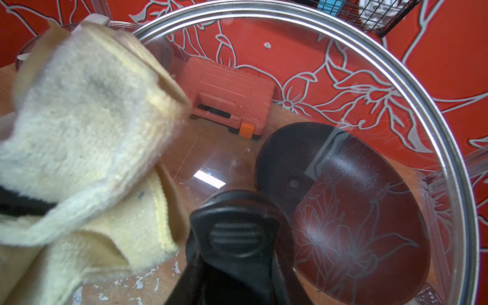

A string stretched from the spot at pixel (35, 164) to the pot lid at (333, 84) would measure 56.1cm.
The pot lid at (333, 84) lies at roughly 48.9cm from the camera.
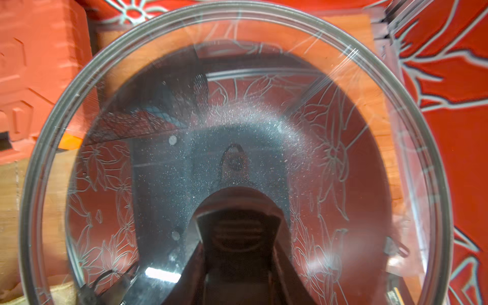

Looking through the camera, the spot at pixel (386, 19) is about 31.2cm away.
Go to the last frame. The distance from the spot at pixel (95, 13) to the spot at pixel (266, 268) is 41.1cm.
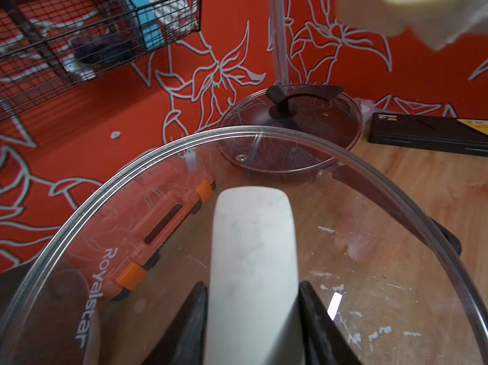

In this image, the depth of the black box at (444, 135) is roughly 39.8cm.
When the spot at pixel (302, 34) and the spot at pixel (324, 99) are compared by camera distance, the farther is the spot at pixel (302, 34).
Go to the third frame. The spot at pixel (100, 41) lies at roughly 29.7cm from the camera.
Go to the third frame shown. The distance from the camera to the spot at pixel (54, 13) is 33.0cm.
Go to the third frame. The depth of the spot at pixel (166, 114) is 53.9cm.
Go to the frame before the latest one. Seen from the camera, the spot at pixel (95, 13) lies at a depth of 28.0cm.
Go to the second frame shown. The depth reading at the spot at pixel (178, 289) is 6.7cm.
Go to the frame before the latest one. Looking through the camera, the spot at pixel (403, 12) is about 29.8cm away.
